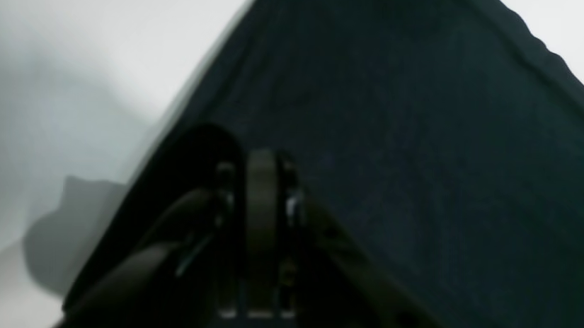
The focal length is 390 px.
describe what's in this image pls A close-up of dark navy fabric on a pale surface, with the dark, blurry gripper in front of it at the bottom.
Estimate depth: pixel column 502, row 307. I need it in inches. roughly 9.6 inches
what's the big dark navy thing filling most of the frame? a piece of dark fabric
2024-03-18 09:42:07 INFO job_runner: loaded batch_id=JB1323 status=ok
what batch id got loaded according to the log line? The batch id is JB1323.
